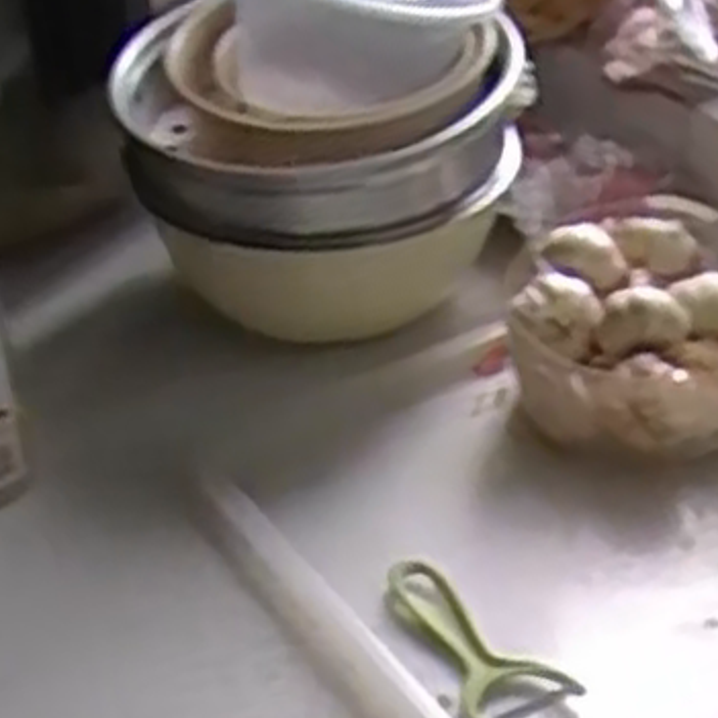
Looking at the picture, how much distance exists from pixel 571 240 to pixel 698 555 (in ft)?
0.66

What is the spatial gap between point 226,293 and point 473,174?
0.17 m

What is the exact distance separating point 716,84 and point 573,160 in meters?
0.12

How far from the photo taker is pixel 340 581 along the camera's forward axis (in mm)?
800

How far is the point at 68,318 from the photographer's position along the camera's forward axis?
105.2cm

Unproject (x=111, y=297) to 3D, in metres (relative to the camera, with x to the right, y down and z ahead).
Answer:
(-0.173, -0.043, 1.036)

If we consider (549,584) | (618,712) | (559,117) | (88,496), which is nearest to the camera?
(618,712)

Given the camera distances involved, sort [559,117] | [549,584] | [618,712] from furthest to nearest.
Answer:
[559,117]
[549,584]
[618,712]

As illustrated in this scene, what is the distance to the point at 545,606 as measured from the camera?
2.666 ft

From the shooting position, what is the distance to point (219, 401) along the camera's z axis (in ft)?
3.11

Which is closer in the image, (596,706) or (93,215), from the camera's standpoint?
(596,706)

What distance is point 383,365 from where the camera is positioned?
3.141 ft

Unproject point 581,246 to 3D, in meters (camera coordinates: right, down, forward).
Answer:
(0.134, -0.068, 0.893)

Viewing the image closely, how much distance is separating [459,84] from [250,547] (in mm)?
312

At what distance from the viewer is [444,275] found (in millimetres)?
958

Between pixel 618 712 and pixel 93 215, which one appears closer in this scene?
pixel 618 712

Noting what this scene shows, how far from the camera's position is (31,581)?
33.01 inches

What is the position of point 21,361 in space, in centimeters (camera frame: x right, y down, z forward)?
(-23.2, 0.1, 102.0)

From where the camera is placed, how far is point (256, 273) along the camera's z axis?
0.91 meters

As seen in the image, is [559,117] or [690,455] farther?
[559,117]

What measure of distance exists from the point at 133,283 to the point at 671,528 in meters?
0.42

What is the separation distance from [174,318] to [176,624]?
258mm

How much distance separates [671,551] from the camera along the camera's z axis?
2.739ft
